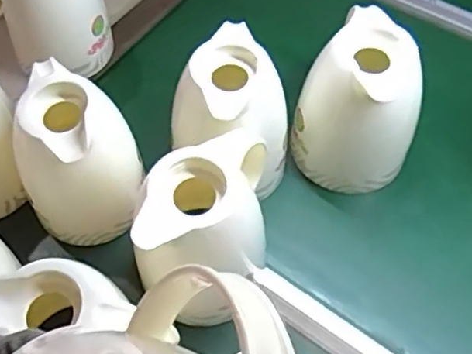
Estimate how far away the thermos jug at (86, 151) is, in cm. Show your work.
Endpoints: (47, 59), (109, 242)
Physical span: about 22.9 cm
Span in pixels = sqrt((109 - 47)^2 + (242 - 59)^2) = 193 px
Focal length: about 610 px
Distance = focal length * physical span / span in pixels = 610 * 22.9 / 193 = 72.4 cm
